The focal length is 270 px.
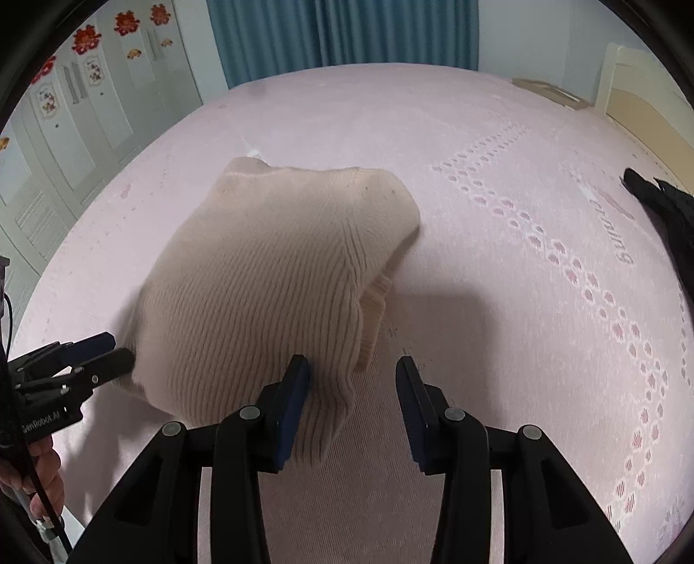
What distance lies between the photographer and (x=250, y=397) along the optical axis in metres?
0.117

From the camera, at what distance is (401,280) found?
20.5 centimetres

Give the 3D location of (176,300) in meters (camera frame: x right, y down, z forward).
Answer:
(-0.114, 0.003, 0.147)

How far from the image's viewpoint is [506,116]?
0.435 meters

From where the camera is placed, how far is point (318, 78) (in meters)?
0.769

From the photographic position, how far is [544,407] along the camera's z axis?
0.134m

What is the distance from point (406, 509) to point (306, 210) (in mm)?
207

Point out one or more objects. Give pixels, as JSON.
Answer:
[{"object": "ribbed cuff", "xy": [375, 304]}, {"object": "teal curtain", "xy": [343, 34]}]

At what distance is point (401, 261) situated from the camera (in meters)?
0.214

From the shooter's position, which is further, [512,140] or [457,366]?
[512,140]

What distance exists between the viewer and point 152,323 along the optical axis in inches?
5.69

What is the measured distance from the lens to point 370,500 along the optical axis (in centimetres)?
11.9

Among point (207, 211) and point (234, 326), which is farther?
point (207, 211)

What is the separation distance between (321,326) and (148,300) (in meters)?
0.138

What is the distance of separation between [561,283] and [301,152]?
37.4cm

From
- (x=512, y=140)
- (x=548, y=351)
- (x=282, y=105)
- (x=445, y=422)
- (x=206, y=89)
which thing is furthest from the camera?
(x=206, y=89)

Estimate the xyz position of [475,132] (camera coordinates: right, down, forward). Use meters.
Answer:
(0.215, -0.285, 0.369)

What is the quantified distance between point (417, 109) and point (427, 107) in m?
0.032
